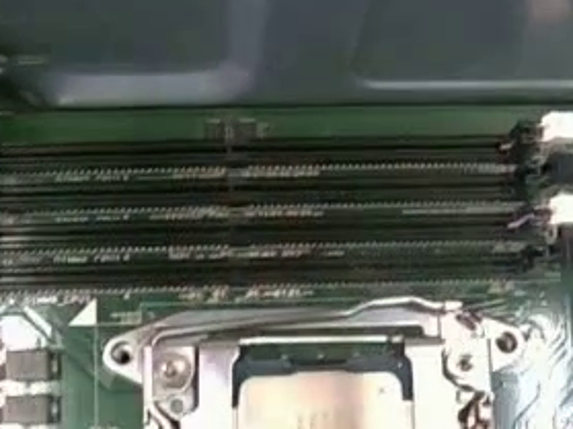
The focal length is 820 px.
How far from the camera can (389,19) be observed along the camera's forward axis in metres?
0.180

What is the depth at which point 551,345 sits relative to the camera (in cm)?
20.2

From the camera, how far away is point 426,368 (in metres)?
0.192

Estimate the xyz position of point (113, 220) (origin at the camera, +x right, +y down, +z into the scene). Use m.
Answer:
(-0.043, 0.002, 0.201)

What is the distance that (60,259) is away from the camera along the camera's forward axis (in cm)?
19.8

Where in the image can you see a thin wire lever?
[307, 313]

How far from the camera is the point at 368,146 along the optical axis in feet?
0.689

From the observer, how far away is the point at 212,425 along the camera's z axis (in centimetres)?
18.4

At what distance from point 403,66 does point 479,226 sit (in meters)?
0.044

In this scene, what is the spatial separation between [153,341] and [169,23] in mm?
72

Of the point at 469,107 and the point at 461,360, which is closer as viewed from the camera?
the point at 461,360

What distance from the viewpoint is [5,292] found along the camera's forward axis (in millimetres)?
195

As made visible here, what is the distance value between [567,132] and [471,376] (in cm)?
6.2

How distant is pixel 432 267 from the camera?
0.667 feet

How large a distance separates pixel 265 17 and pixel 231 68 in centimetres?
2.5

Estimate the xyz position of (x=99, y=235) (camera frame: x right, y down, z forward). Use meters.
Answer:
(-0.046, 0.005, 0.200)

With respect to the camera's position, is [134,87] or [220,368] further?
[134,87]
